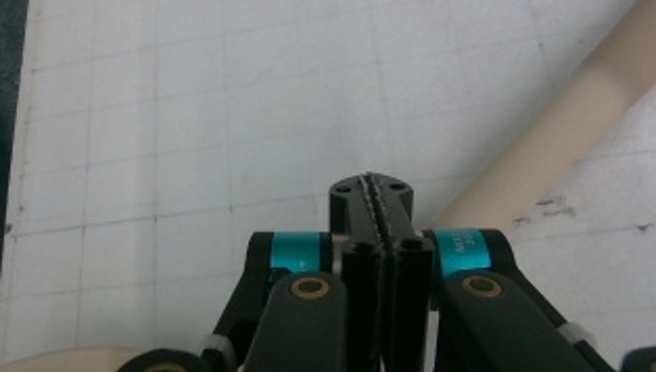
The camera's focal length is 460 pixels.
distance the surface at (251, 203) and the surface at (418, 126)
a. 81 millimeters
b. 126 millimeters
c. 196 millimeters
d. 52 millimeters
d
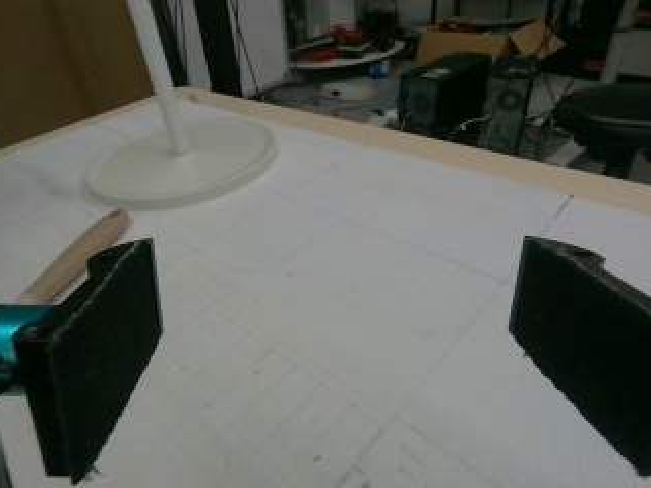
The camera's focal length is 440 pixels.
distance the surface at (23, 417) and the surface at (552, 147)
a. 4302 millimeters
b. 1991 millimeters
b
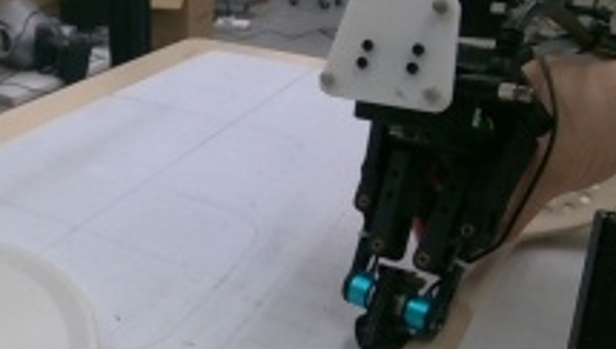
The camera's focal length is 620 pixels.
distance the surface at (402, 236) and the surface at (224, 81)
a. 287 millimeters
b. 407 millimeters
b
